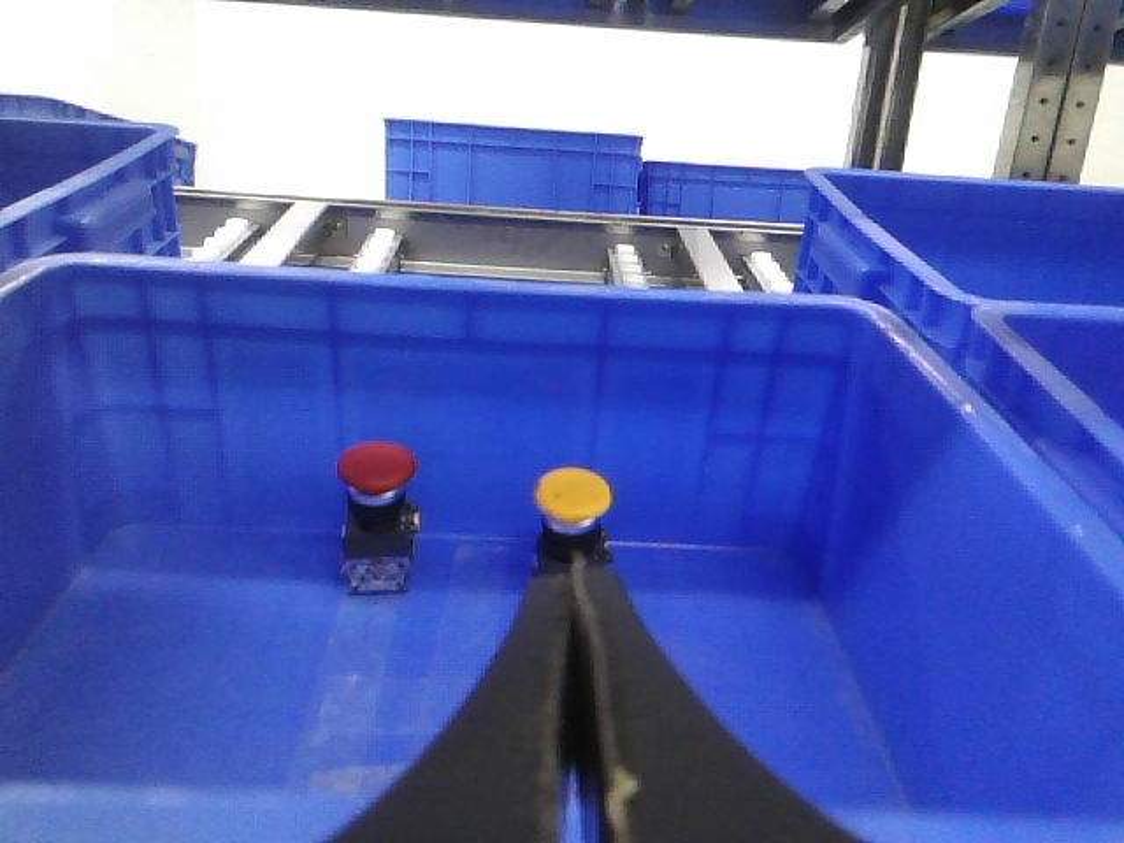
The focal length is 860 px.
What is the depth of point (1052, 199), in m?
0.783
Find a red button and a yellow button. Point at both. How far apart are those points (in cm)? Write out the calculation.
Red button: at (373, 466), depth ≈ 43.5 cm
Yellow button: at (571, 496), depth ≈ 42.4 cm
Offset in the image plane ≈ 10.1 cm
Depth offset = 43.5 - 42.4 = 1.1 cm
Straight-line distance = √(offset in the image plane² + depth offset²) = √(10.1² + 1.1²) = 10.2 cm
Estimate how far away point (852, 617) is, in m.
0.440
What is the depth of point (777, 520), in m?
0.510
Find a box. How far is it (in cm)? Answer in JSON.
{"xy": [868, 575], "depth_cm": 42.5}
